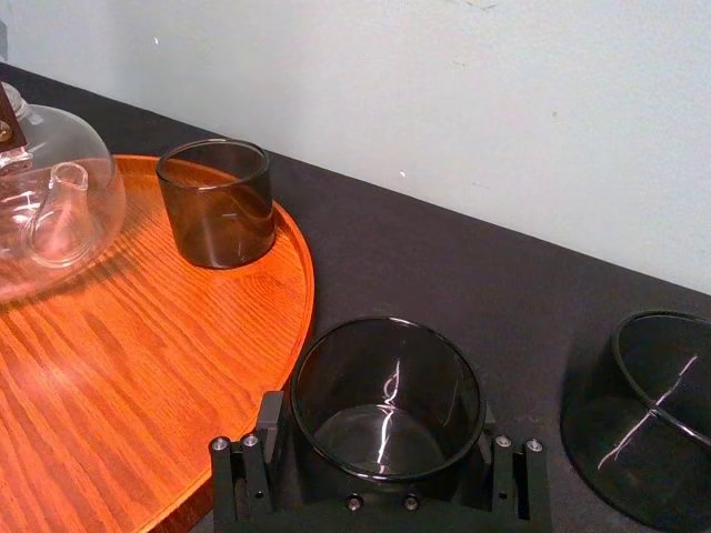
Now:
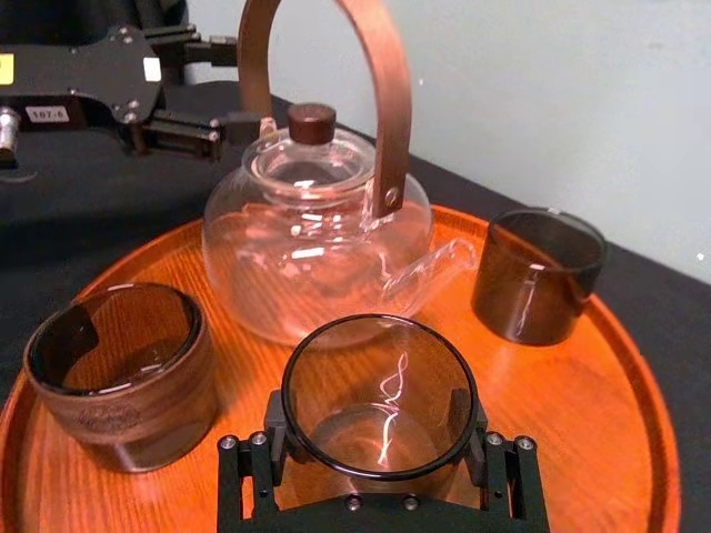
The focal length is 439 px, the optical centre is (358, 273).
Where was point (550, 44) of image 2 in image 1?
out of view
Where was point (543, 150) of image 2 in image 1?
[270, 95]
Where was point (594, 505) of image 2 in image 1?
[242, 386]
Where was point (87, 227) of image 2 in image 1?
out of view
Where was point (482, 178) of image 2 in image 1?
[232, 132]
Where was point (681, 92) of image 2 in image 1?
[347, 26]
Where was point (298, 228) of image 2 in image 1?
out of view
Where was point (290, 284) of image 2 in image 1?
out of view
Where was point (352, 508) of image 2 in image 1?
on the gripper
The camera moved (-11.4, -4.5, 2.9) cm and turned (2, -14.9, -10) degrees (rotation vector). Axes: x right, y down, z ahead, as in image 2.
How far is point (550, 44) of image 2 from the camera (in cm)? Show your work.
Match in image 1: out of view, so can't triangulate
Depth by eye ≈ 35.6 cm
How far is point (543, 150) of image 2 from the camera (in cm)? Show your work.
Match in image 1: (270, 95)
Lens distortion: small
With the camera's turn undone = (270, 95) rotated by (-2, 14.9, 10) degrees = (415, 112)
Shift in x = 415 - 543 = -128 px
Pixels from centre = 415 - 358 = 57 px
Depth = (focal length * move right - pixels from centre * move ahead) / shift = (439 * (-11.4) - 57 * 2.9) / (-128) = (-5004.6 - 165.3) / (-128) = -5169.9 / (-128) = 40.4 cm
